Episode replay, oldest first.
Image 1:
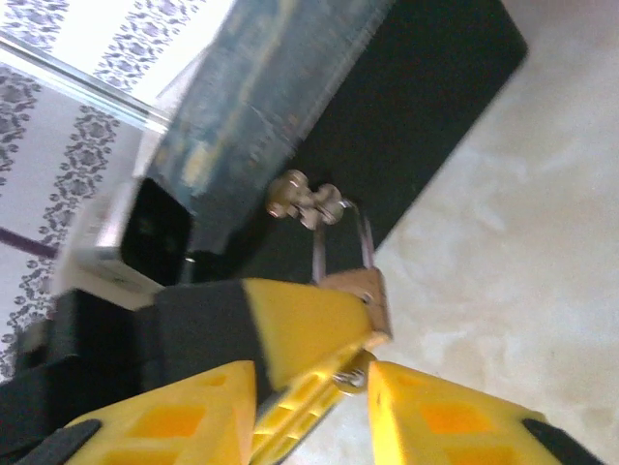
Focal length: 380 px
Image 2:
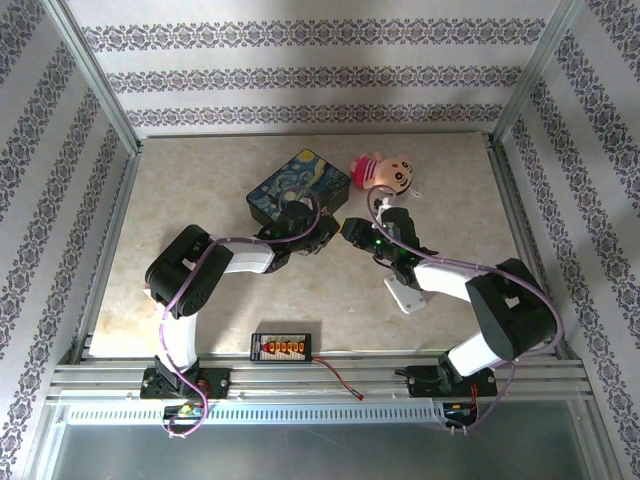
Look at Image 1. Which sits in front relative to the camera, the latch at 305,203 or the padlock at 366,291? the padlock
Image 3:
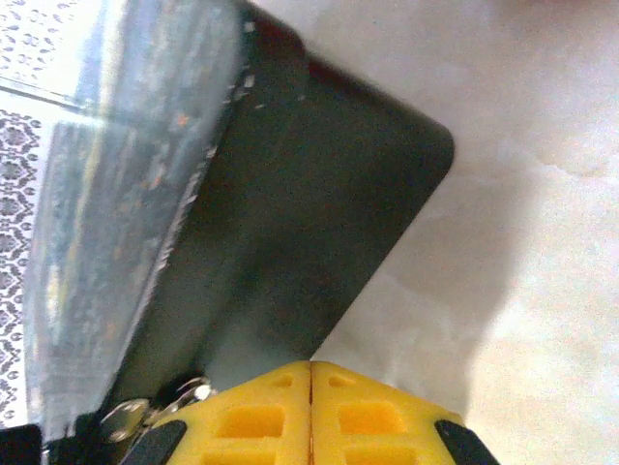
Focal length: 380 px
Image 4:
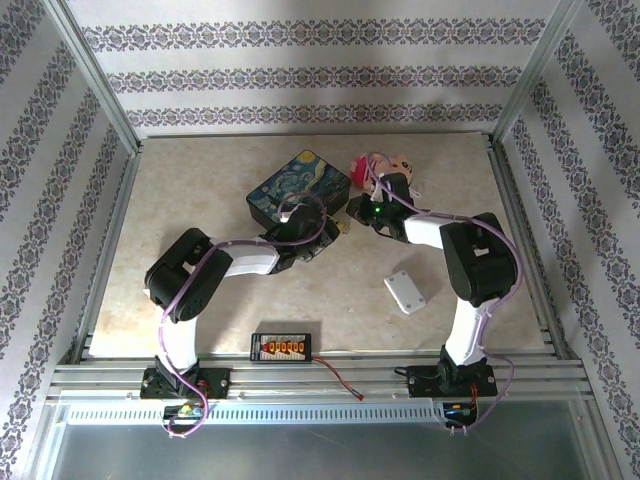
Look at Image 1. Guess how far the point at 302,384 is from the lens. 10.4 cm
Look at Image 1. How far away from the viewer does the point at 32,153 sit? 64.0 cm
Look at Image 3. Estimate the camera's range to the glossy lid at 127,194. 11.1 cm
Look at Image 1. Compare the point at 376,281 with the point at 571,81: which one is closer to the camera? the point at 376,281
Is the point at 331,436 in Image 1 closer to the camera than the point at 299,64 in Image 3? no
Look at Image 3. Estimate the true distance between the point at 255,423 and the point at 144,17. 11.7 cm
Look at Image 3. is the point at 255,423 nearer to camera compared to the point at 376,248 yes
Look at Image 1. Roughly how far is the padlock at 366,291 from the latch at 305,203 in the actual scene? 5.4 cm
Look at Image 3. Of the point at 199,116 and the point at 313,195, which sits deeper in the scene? the point at 313,195
